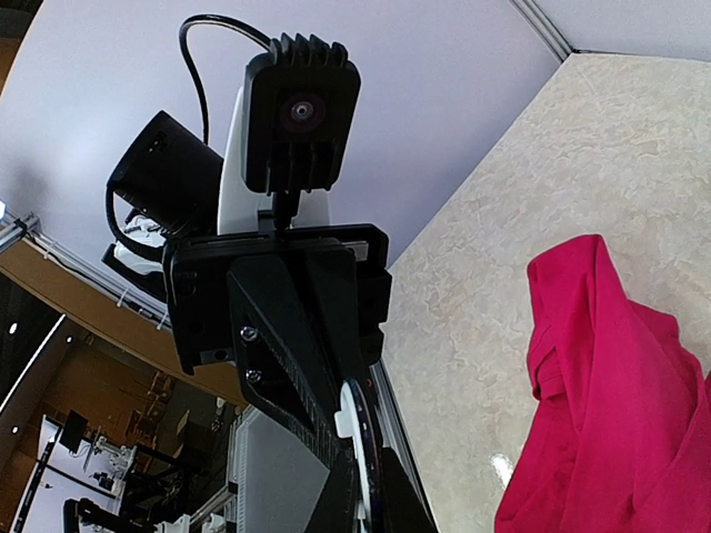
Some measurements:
<question>What distance separates the spot at pixel (327, 180) from the spot at pixel (77, 302), in centimeters? No need to be exact.</question>
<answer>178 centimetres.</answer>
<question>Let me know the depth of the spot at pixel (553, 16). Use centimeters. No need to be exact.</question>
<answer>58 centimetres.</answer>
<question>At what distance from the camera does the spot at pixel (327, 180) appear, in centimeters? No need to be exact.</question>
<answer>13 centimetres.</answer>
<question>the depth at the spot at pixel (426, 37), in centimeters? No need to be exact.</question>
<answer>62 centimetres.</answer>
<question>Depth comparison between the spot at pixel (452, 439) and the spot at pixel (492, 294): which is farther?</question>
<answer>The spot at pixel (492, 294).</answer>
<question>Need depth of the spot at pixel (654, 56) from the camera. Use centimeters. No need to be exact.</question>
<answer>42 centimetres.</answer>
<question>please estimate depth for the spot at pixel (77, 302)
Use centimeters. No need to be exact.</question>
<answer>138 centimetres.</answer>
<question>What distance is there between the spot at pixel (492, 294) and the spot at pixel (553, 16), in centimeters? No need to be exact.</question>
<answer>60 centimetres.</answer>
